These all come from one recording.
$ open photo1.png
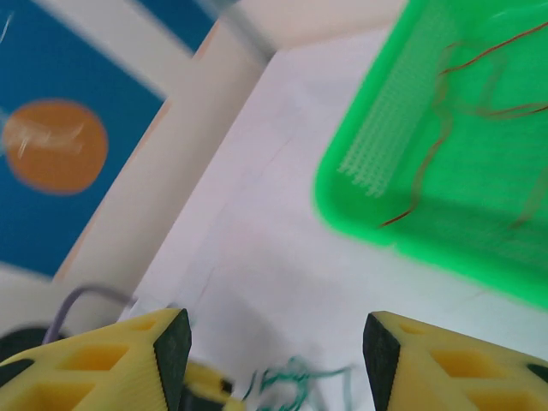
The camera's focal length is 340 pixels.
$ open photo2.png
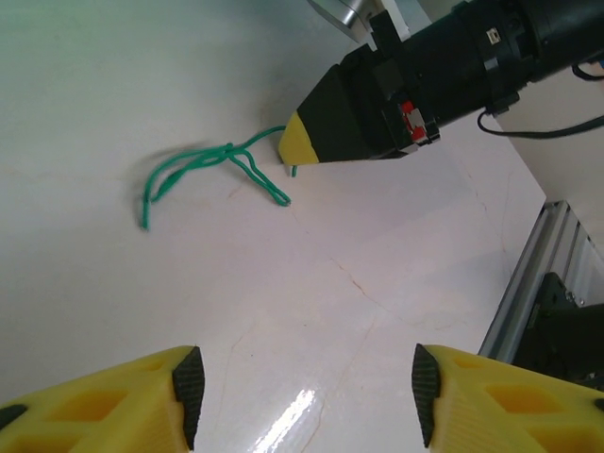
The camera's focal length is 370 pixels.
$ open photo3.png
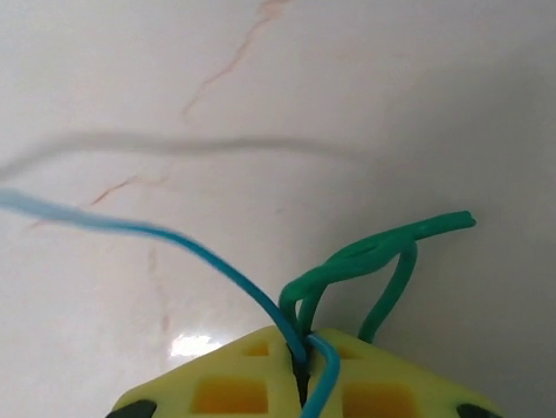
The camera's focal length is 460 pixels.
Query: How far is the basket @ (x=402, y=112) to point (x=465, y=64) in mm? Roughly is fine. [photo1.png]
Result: 106 mm
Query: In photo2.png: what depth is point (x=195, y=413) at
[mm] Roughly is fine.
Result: 90 mm
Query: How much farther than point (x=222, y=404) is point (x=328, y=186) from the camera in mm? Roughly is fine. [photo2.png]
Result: 102 mm
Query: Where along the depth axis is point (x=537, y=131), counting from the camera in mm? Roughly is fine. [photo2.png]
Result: 582 mm
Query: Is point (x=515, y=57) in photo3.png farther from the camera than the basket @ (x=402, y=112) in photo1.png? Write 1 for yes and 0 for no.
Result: 0
